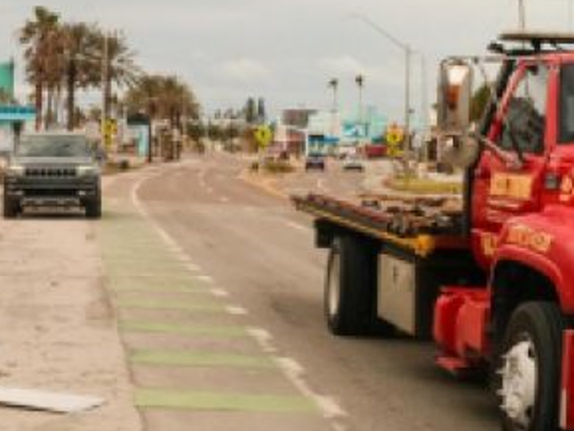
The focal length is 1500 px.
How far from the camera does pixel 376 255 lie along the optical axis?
13.1m

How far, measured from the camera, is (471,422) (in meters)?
9.78

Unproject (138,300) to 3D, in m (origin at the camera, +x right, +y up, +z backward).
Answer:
(-1.64, -0.94, -16.52)

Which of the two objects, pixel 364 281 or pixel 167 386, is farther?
pixel 364 281

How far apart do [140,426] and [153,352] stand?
3330 millimetres

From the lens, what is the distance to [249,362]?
476 inches

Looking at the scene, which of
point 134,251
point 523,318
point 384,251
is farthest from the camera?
point 134,251

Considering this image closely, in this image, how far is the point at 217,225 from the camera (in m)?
33.4

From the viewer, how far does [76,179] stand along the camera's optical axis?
32.7 metres

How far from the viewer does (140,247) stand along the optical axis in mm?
25193

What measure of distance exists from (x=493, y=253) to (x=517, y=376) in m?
1.43

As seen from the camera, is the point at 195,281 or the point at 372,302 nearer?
the point at 372,302

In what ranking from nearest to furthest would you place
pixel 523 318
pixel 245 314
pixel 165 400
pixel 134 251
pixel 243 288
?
pixel 523 318 → pixel 165 400 → pixel 245 314 → pixel 243 288 → pixel 134 251

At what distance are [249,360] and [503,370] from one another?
12.8 ft

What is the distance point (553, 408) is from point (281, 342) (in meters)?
5.55

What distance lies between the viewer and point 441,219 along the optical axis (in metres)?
11.0

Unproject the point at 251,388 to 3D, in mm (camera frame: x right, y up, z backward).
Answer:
(-260, -1234, -10811)

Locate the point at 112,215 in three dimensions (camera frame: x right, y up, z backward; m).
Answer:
(-4.19, -0.01, -35.86)

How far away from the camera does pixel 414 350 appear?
13.1 metres

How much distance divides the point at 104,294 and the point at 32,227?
13006 millimetres

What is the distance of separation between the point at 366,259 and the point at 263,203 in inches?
1389

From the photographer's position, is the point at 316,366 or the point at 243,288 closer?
the point at 316,366

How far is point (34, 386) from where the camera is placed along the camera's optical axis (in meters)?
10.6
